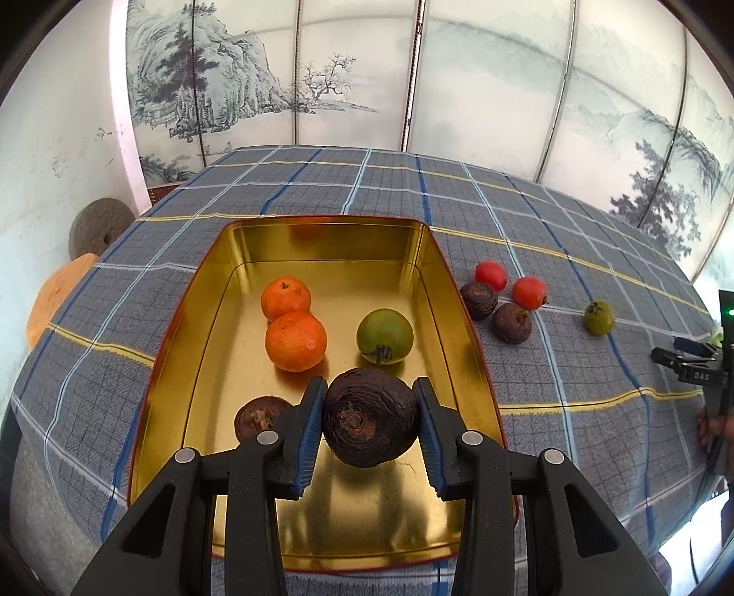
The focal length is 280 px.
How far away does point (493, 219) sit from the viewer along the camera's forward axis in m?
0.362

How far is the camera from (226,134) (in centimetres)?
97.4

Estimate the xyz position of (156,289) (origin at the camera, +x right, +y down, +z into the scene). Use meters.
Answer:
(-0.211, -0.020, 0.222)

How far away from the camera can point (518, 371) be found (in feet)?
0.635

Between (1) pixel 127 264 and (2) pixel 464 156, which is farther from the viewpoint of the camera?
(2) pixel 464 156

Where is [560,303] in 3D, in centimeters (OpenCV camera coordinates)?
(20.6, -0.7, 25.2)

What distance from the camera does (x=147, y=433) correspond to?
10.0cm

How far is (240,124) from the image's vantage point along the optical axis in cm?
94.4

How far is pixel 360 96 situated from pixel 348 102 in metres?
0.056

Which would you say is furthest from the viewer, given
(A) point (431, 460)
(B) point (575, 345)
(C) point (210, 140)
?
(C) point (210, 140)

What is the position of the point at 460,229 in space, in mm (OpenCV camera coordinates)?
(115, -100, 328)

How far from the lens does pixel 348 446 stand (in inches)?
3.80

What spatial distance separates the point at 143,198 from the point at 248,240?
169.0 cm

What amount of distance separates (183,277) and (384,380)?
9.40 inches

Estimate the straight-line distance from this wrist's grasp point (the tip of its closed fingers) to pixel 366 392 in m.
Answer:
0.029

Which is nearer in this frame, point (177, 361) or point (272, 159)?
point (177, 361)

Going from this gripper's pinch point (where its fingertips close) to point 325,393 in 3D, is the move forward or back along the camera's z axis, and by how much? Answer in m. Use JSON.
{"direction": "back", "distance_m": 0.020}

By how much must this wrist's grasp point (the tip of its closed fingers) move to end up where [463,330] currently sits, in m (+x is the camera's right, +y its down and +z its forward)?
(0.057, -0.023, 0.031)

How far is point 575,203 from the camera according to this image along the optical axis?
51.2 centimetres

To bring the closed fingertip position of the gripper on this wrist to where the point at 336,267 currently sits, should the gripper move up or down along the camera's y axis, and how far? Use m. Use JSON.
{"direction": "up", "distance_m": 0.074}

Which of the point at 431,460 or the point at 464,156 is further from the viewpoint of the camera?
the point at 464,156

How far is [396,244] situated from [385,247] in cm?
1.1

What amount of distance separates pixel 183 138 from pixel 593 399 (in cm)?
163.8

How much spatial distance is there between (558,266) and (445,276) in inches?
8.85

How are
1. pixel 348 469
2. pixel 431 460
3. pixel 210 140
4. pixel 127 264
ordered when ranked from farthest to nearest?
1. pixel 210 140
2. pixel 127 264
3. pixel 348 469
4. pixel 431 460

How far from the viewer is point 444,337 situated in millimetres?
193

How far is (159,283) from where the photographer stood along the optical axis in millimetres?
227
